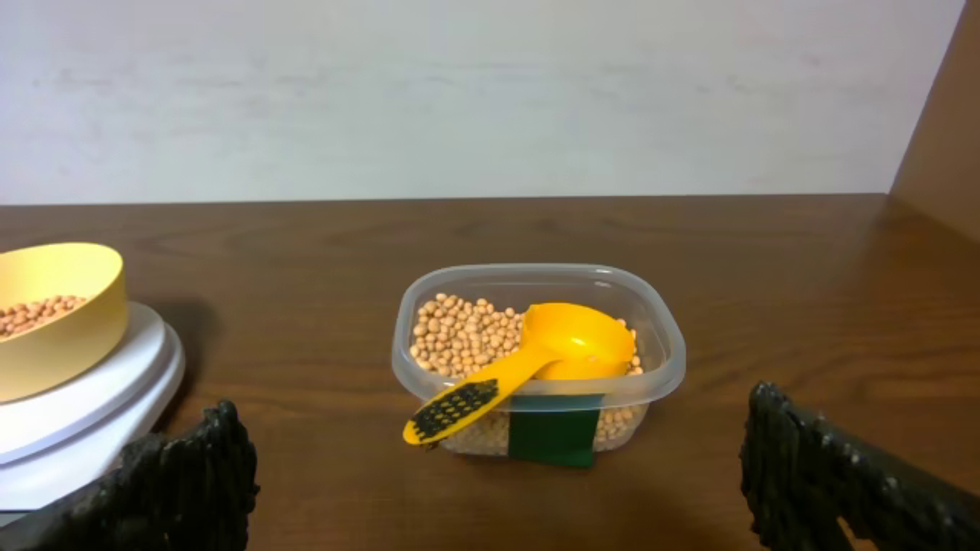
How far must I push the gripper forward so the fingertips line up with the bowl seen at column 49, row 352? 15 centimeters
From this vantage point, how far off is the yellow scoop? 27 centimeters
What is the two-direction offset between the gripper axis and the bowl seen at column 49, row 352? left 23 centimeters, down 8 centimeters
